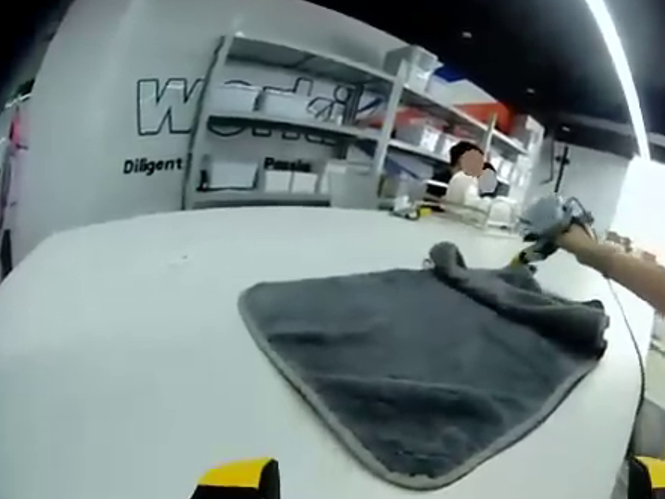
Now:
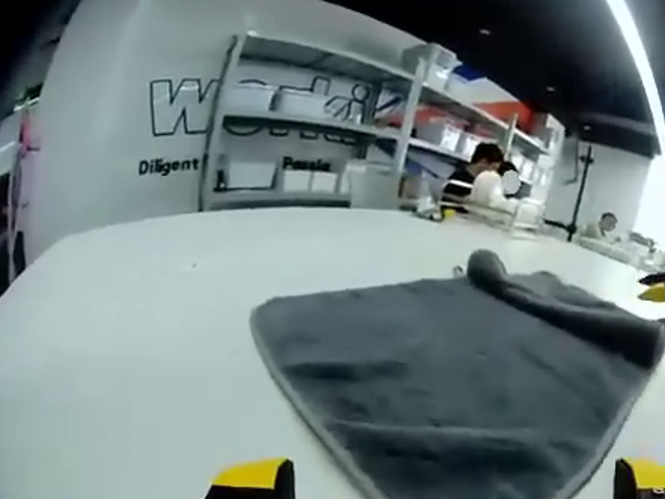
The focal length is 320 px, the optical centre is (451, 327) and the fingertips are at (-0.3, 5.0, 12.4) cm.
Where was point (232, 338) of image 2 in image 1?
[221, 319]
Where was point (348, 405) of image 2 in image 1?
[322, 362]
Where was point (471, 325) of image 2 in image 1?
[433, 307]
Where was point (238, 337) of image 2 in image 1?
[227, 317]
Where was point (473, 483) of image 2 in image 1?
[422, 423]
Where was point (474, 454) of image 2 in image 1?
[424, 400]
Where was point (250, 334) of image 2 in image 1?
[238, 312]
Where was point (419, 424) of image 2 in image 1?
[379, 376]
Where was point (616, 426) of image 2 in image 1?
[561, 392]
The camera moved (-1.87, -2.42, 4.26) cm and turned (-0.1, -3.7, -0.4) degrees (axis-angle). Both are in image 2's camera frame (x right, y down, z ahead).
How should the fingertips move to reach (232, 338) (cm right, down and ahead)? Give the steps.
Match in image 1: (221, 319)
Lens distortion: too large to triangulate
Depth by eye ~ 23.6 cm
Right of the camera ~ -19.5 cm
Down from the camera ~ 1.1 cm
From the fingertips = (right, down, depth) - fingertips = (-19.5, 1.1, 23.6) - (-0.3, 5.0, 12.4) = (-19.2, -3.9, 11.2) cm
Is that point where the fingertips would close? no
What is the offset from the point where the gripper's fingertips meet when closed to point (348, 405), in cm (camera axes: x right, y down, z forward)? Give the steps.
Match in image 1: (322, 362)
Lens distortion: small
With the camera's turn undone = (322, 362) rotated by (0.1, 3.7, 0.4) degrees = (345, 360)
Parallax in y = 360 - 405 = -45 px
Pixels from centre = 360 - 327 = 33 px
Depth = (focal length * move down - pixels from centre * move ahead) / parallax = (320 * (-2.42) - 33 * 4.26) / (-45) = (-774.4 - 140.58) / (-45) = -914.98 / (-45) = 20.3 cm
Right of the camera ~ -6.9 cm
Down from the camera ~ 5.3 cm
From the fingertips = (right, down, depth) - fingertips = (-6.9, 5.3, 20.3) - (-0.3, 5.0, 12.4) = (-6.6, 0.3, 7.9) cm
Is that point where the fingertips would close? no
